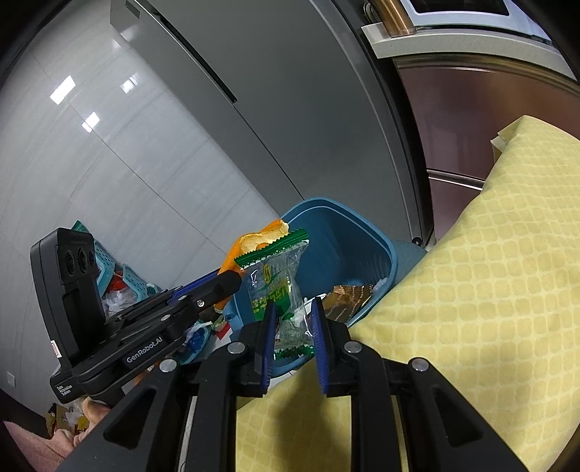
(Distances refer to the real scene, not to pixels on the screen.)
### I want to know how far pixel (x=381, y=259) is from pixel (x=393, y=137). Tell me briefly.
15.2 inches or so.

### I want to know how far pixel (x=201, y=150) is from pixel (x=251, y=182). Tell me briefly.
13.4 inches or so.

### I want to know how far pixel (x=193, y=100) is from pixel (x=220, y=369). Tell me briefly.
42.3 inches or so.

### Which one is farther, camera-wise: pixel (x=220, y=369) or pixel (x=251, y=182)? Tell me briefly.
Looks like pixel (x=251, y=182).

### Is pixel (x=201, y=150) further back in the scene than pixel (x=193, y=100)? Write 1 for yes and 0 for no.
1

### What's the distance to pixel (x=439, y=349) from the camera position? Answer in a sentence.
Pixel (x=439, y=349) sits about 3.4 inches away.

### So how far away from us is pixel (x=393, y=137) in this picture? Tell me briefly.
Somewhere near 17.5 inches.

